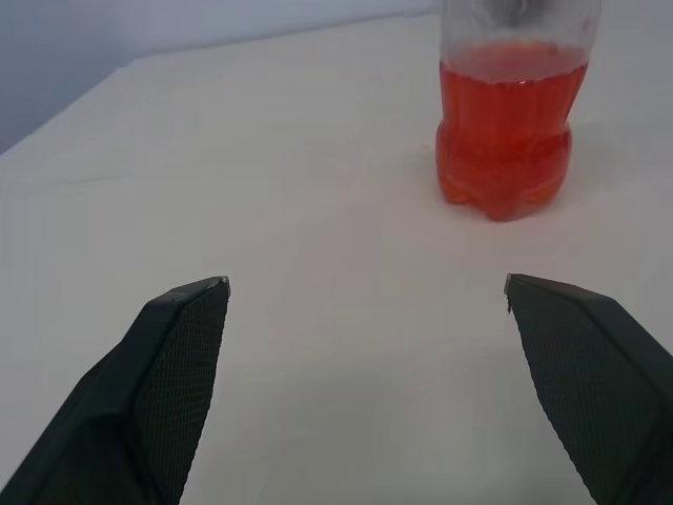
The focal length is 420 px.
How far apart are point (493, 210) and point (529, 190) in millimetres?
19

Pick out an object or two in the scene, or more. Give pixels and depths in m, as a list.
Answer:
- bottle [515, 117]: 0.188 m

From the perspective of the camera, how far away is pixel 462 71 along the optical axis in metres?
0.190

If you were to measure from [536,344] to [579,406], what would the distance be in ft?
0.056

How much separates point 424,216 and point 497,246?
43mm

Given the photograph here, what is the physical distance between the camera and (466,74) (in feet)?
0.618

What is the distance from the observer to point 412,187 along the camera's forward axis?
9.63 inches

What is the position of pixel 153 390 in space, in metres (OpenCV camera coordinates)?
(-0.028, 0.021, 0.062)

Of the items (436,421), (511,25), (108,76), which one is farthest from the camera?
(108,76)

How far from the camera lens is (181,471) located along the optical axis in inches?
2.80

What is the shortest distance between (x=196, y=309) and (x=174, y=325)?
10 millimetres

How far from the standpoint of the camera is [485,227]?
211 millimetres

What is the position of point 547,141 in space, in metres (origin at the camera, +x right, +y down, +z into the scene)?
(0.100, -0.054, 0.195)

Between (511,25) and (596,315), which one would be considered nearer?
(596,315)

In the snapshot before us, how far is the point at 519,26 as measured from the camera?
175 mm

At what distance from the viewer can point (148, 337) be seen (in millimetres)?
67

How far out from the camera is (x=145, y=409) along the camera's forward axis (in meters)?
0.060

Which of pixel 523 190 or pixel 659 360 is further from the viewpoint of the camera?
pixel 523 190
